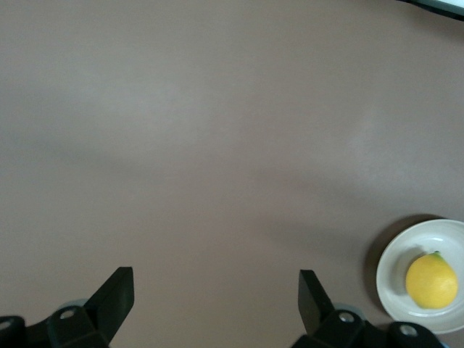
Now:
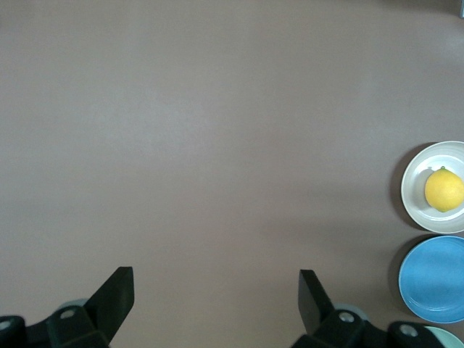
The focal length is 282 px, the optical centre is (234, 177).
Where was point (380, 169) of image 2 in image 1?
[359, 233]
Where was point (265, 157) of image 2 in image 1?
[218, 185]
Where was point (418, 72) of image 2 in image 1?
[439, 122]
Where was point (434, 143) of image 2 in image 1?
[436, 217]
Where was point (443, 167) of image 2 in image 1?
[437, 253]
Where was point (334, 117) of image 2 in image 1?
[317, 155]
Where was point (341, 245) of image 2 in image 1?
[288, 312]
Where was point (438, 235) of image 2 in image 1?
hidden
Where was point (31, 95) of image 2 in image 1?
out of view
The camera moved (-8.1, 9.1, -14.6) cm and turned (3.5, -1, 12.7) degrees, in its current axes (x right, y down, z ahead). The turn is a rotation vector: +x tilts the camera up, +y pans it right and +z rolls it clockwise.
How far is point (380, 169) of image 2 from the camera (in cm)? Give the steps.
Same point in image 1: (359, 233)
Lens distortion: small
Corrected for the turn = (359, 233) rotated by (-3.5, 1, -12.7) degrees = (378, 221)
Shift in y = 221 - 169 = 52 px
Pixels from centre = 221 - 177 = 44 px
Depth = (focal length * move down - pixels from centre * move ahead) / shift = (282 * 9.1 - 44 * (-14.6)) / 52 = (2566.2 - (-642.4)) / 52 = 3208.6 / 52 = 61.7 cm
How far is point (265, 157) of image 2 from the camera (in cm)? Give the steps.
Same point in image 1: (218, 185)
Lens distortion: small
Corrected for the turn = (218, 185) rotated by (-3.5, 1, -12.7) degrees = (227, 205)
Shift in y = 205 - 157 = 48 px
Pixels from centre = 205 - 177 = 28 px
Depth = (focal length * move down - pixels from centre * move ahead) / shift = (282 * 9.1 - 28 * (-14.6)) / 48 = (2566.2 - (-408.8)) / 48 = 2975 / 48 = 62.0 cm
